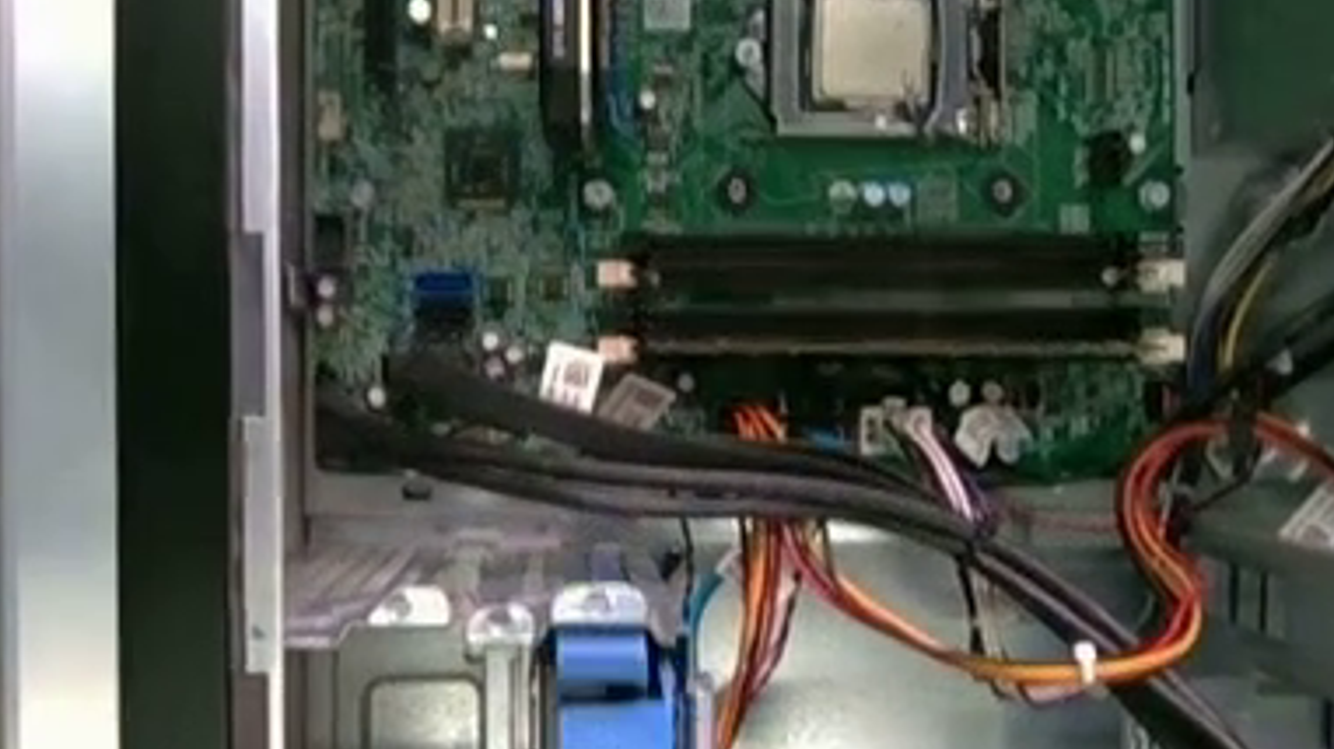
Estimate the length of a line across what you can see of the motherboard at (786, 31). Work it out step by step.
Physical size ~ 24.5 cm
Edge pixels: (311, 35), (1176, 29)
Size in the image = sqrt((1176 - 311)**2 + (35 - 29)**2) = 865 px
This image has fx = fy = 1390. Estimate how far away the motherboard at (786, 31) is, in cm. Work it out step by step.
Distance = focal length * physical size / size in the image = 1390 * 24.5 / 865 = 39.4 cm
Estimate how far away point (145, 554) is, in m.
0.23
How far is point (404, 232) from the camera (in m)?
0.39
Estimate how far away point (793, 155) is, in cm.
38.9
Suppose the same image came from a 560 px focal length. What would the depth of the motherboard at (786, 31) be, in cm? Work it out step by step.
Distance = focal length * physical size / size in the image = 560 * 24.5 / 865 = 15.9 cm
